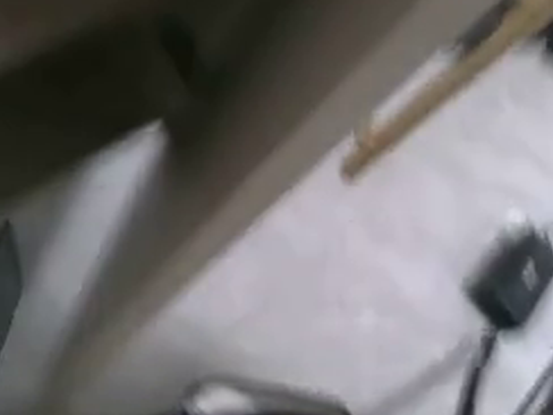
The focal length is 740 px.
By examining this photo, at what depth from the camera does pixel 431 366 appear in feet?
3.557

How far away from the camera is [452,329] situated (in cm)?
113.5

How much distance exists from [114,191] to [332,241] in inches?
12.68

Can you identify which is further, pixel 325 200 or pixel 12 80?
pixel 325 200

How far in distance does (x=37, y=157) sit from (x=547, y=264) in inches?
34.31

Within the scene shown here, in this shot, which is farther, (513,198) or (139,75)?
(513,198)

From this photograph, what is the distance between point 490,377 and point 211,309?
0.467 meters

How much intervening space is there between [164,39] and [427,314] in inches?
22.35

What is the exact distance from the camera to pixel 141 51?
2.686 ft

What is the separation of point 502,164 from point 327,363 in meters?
0.575

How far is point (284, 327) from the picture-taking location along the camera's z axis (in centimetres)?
95.3

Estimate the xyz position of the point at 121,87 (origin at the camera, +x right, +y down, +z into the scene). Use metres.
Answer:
(-0.163, -0.125, 0.784)

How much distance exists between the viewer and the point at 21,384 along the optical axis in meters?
0.749

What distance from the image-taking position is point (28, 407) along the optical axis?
0.742 metres

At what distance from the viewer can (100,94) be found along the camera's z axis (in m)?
0.769

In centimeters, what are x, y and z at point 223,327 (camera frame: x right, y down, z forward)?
(-6.6, 14.9, 90.4)

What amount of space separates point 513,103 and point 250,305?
76.0cm

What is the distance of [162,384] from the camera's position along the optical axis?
0.835 m

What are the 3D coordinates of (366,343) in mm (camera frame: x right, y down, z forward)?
(124, 190, 1024)

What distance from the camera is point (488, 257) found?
4.076 ft
